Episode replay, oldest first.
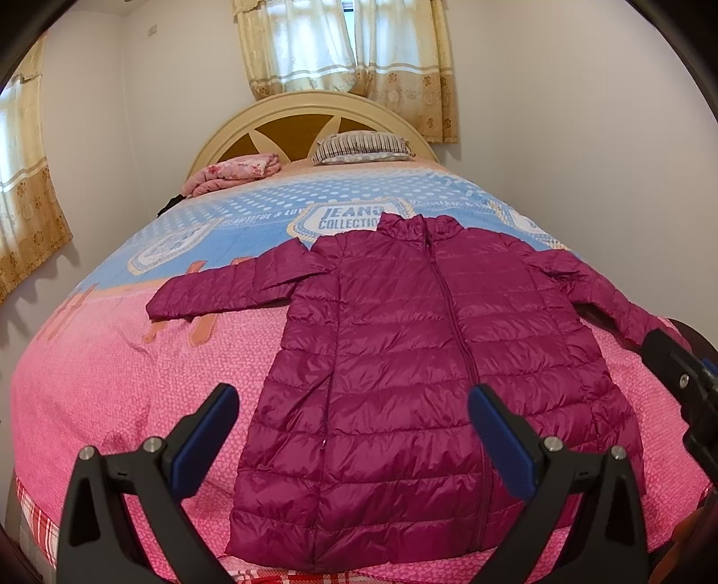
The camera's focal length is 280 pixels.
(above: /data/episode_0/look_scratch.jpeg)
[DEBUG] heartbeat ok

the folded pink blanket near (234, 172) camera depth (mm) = 1230
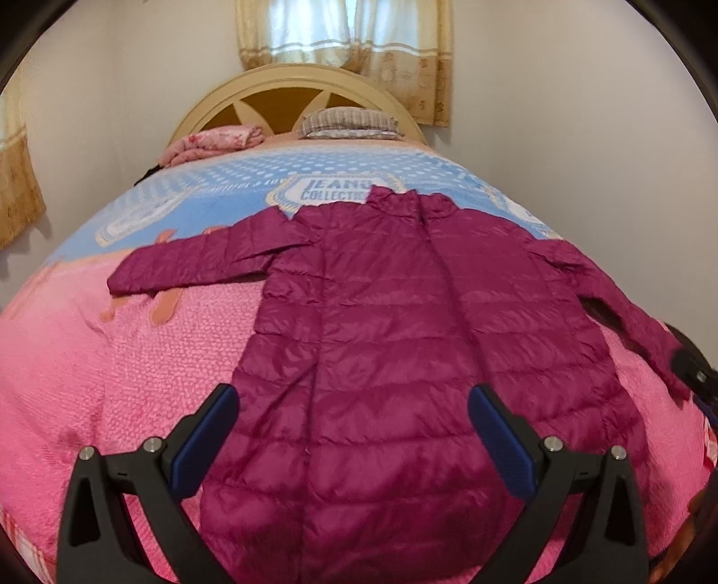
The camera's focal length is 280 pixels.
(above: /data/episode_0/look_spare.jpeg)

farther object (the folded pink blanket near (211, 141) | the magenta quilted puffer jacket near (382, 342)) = folded pink blanket
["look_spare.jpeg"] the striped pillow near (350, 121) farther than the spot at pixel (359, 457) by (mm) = 1098
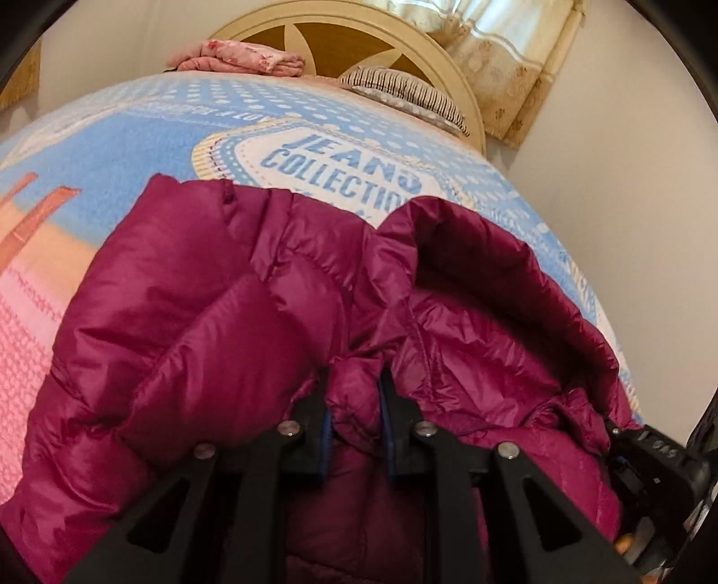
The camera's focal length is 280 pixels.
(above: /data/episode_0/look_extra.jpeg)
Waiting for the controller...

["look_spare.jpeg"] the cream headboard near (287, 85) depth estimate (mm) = 1270
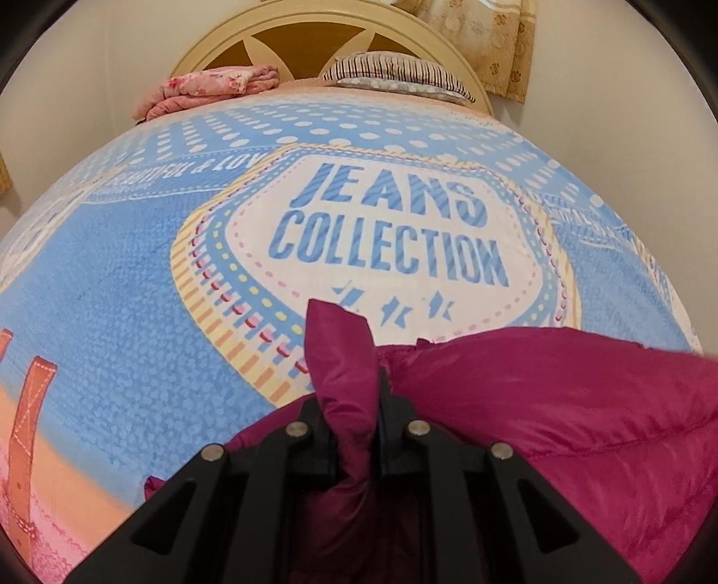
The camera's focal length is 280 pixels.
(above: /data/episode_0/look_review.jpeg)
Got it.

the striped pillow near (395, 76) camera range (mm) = 764
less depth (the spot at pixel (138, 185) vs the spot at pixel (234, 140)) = spot at pixel (138, 185)
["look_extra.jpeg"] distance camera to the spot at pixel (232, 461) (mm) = 62
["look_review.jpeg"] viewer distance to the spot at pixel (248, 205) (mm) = 195
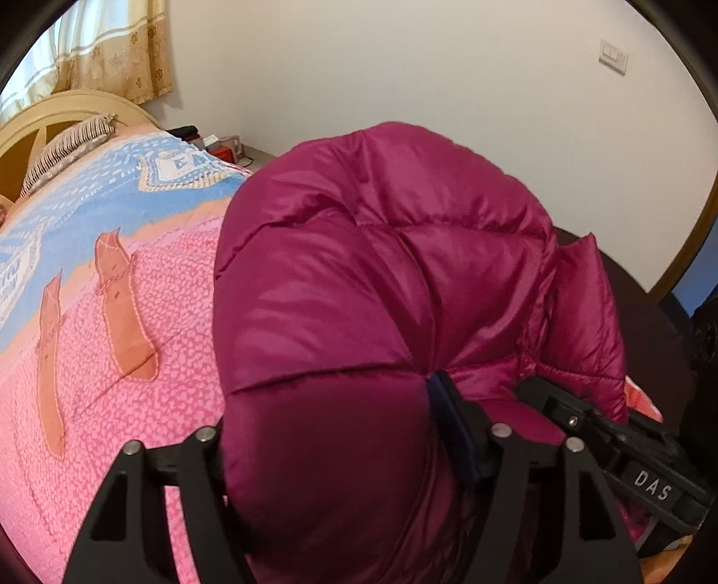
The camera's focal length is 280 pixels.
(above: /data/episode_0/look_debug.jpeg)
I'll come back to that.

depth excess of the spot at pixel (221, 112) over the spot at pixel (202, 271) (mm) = 1137
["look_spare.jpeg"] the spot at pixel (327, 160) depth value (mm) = 828
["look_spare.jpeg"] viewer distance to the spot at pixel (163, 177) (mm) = 899
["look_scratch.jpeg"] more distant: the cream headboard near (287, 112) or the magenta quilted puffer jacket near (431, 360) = cream headboard
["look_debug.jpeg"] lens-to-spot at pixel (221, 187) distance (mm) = 315
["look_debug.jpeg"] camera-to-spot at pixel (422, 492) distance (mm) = 70
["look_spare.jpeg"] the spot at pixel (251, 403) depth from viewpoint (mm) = 196
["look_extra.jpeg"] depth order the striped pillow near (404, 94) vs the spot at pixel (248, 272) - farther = striped pillow near (404, 94)
